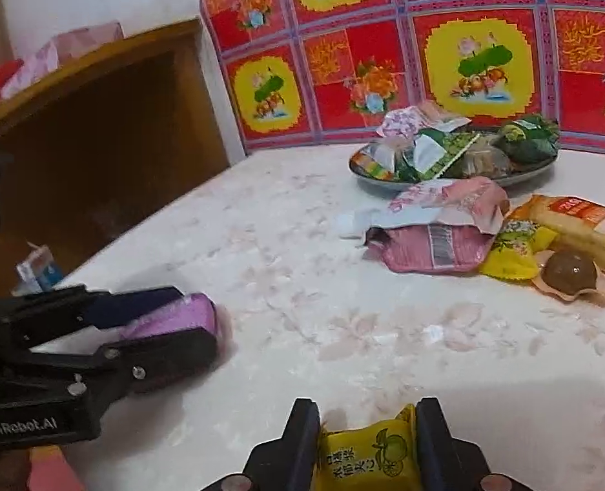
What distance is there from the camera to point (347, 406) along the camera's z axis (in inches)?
5.41

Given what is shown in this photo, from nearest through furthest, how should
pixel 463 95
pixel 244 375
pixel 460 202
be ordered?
pixel 244 375 < pixel 460 202 < pixel 463 95

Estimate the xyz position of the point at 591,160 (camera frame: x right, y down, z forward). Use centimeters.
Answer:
(25.0, -8.7, 28.2)

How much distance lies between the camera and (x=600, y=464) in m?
0.082

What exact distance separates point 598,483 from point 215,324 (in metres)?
0.174

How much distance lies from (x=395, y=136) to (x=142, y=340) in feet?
0.832

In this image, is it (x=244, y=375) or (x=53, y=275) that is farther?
(x=53, y=275)

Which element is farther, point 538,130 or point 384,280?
point 538,130

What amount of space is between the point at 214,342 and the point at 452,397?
10.4cm

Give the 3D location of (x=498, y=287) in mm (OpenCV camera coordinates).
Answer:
(92, 18, 171)

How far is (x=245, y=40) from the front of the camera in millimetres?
509

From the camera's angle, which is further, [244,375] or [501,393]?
[244,375]

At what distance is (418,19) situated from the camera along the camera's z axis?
36.3cm

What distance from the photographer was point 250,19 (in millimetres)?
485

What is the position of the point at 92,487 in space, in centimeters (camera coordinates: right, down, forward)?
(-9.7, 9.7, 13.1)

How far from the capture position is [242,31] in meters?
0.504

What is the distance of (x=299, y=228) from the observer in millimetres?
289

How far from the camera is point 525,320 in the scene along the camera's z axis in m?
0.147

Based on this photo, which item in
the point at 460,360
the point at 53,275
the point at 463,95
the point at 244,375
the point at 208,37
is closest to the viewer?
the point at 460,360

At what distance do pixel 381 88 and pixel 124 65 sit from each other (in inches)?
14.38

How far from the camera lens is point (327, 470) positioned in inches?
4.03

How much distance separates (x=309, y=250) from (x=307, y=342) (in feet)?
0.287

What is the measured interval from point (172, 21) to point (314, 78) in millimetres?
295
